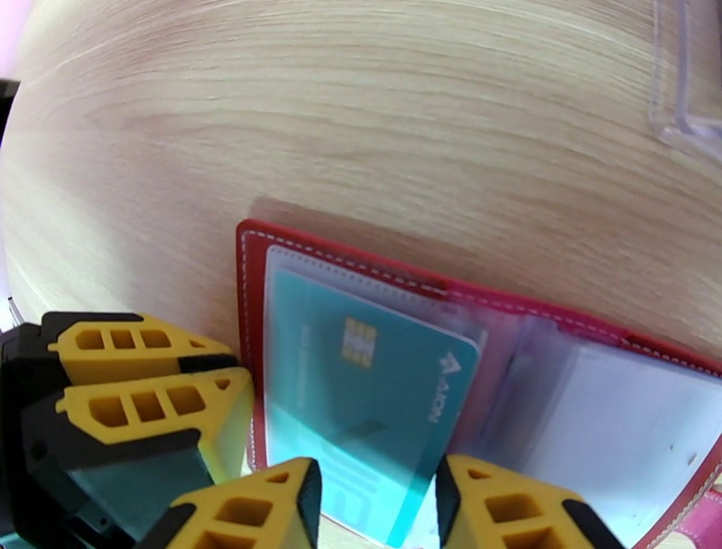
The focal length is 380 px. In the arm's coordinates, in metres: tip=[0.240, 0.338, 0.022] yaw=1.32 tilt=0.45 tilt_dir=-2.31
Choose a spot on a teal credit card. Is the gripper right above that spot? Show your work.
Teal credit card: pixel (366, 382)
Going straight down, the gripper lands at: (389, 461)
Offset right in the image: about -0.006 m
Offset up in the image: about 0.023 m
Image right, in the arm's axes = (cos(yaw), sin(yaw)) = (cos(1.32), sin(1.32)) = (0.248, 0.969)
Image up, in the arm's axes = (-sin(yaw), cos(yaw)) = (-0.969, 0.248)
Move = offset right * image right + offset up * image up = -0.006 * (0.248, 0.969) + 0.023 * (-0.969, 0.248) = (-0.024, 0.000) m
Target = tip + move = (0.240, 0.338) + (-0.024, 0.000) = (0.216, 0.338) m
Length of the move = sqrt((-0.024)^2 + 0.000^2) = 0.024 m
Lined up (within 0.02 m)? 0.024 >= 0.02, so no
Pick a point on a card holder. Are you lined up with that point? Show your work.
Card holder: pixel (537, 353)
Going straight down, the gripper lands at: (389, 461)
Offset right in the image: about 0.034 m
Offset up in the image: about 0.034 m
Image right, in the arm's axes = (cos(yaw), sin(yaw)) = (cos(1.32), sin(1.32)) = (0.248, 0.969)
Image up, in the arm's axes = (-sin(yaw), cos(yaw)) = (-0.969, 0.248)
Move = offset right * image right + offset up * image up = 0.034 * (0.248, 0.969) + 0.034 * (-0.969, 0.248) = (-0.025, 0.041) m
Target = tip + move = (0.240, 0.338) + (-0.025, 0.041) = (0.215, 0.379) m
Length of the move = sqrt((-0.025)^2 + 0.041^2) = 0.048 m
Lined up (within 0.02 m)? 0.048 >= 0.02, so no
